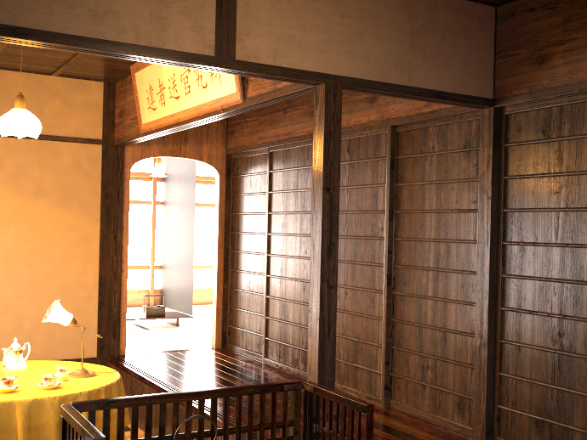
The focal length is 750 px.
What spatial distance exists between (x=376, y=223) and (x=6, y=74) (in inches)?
144

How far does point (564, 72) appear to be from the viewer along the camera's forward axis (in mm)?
3940

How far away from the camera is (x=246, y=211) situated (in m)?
7.51

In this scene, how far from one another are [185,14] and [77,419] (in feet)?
6.00

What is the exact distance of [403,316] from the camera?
205 inches

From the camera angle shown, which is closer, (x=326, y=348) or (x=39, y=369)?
(x=326, y=348)

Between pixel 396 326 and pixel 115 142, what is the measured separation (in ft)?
11.2

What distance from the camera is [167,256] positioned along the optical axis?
1167 centimetres

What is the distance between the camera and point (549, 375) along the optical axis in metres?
4.05

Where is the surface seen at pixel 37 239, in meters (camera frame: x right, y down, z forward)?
(-2.31, 0.18, 6.92)

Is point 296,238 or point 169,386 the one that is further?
point 296,238

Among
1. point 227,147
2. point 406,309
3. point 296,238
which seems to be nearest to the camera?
point 406,309

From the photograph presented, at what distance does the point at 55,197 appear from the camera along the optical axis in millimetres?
7002

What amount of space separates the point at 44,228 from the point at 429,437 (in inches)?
161

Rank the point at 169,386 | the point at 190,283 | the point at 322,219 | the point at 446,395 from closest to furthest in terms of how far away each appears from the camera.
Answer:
the point at 322,219
the point at 446,395
the point at 169,386
the point at 190,283

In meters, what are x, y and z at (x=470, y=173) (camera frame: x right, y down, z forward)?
(1.10, -0.29, 4.66)

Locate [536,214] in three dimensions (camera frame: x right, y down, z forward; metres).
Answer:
(1.36, -0.03, 4.17)

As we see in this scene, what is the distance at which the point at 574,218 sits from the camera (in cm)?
393

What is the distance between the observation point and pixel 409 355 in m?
5.14

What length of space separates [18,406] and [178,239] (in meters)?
7.01

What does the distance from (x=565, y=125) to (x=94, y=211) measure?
461cm

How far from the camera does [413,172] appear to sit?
16.9 ft
